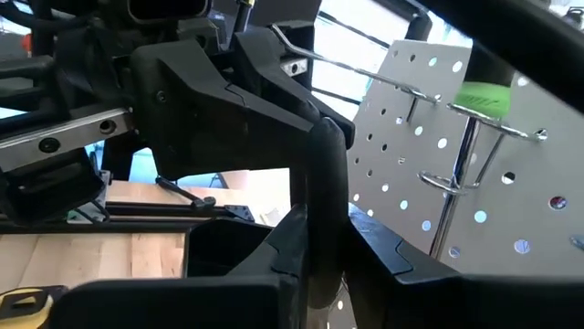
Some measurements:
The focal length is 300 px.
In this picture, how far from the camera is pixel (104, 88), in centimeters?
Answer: Roughly 13.2 centimeters
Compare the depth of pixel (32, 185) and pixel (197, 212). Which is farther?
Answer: Pixel (197, 212)
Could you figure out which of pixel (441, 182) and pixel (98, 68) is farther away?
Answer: Pixel (441, 182)
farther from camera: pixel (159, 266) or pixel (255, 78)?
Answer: Pixel (159, 266)
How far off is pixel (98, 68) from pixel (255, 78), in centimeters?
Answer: Roughly 7.3 centimeters
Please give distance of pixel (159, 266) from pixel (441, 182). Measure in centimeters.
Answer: Roughly 47.7 centimeters
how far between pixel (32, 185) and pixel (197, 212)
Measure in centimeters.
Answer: Roughly 54.8 centimeters
